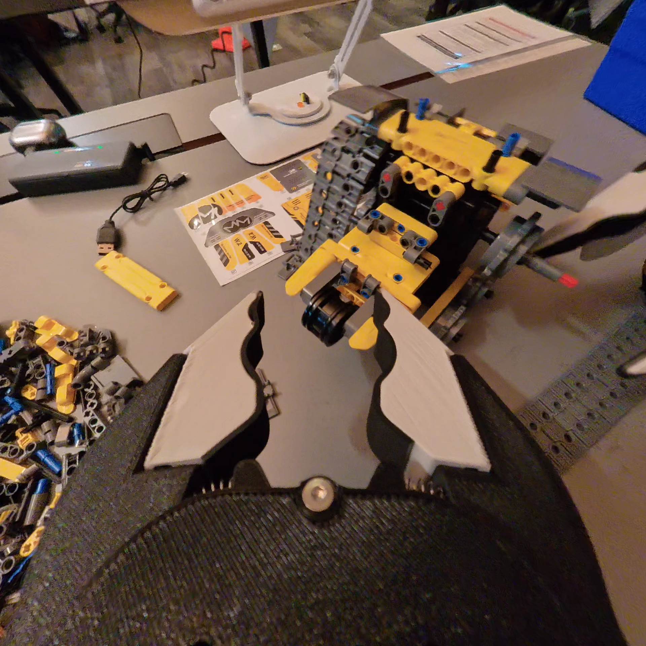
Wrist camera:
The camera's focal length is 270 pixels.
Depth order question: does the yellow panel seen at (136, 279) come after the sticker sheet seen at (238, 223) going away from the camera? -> no
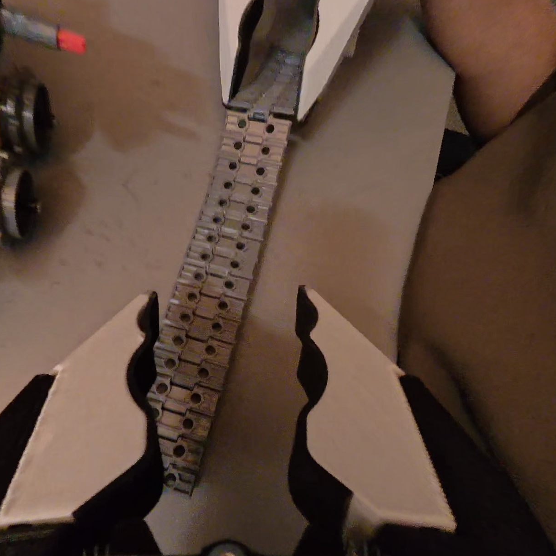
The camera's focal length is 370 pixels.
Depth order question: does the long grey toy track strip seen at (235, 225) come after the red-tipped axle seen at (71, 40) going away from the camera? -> yes
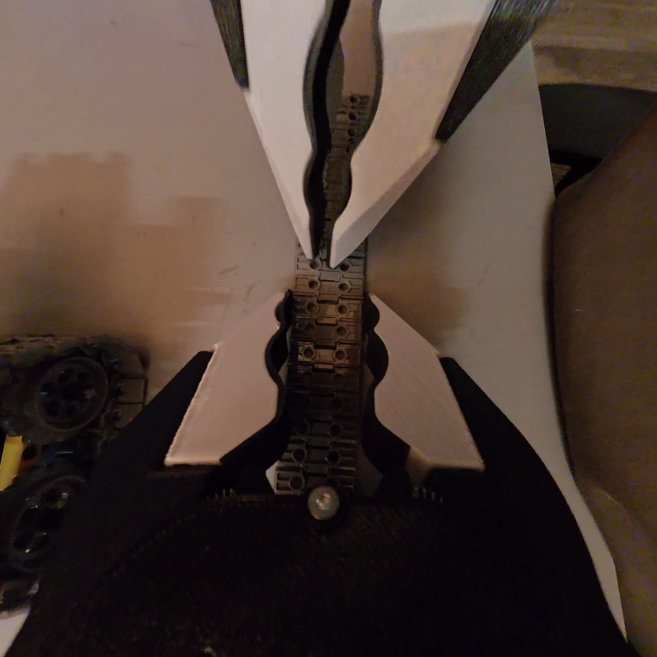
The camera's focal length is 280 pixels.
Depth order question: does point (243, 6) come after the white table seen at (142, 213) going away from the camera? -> no
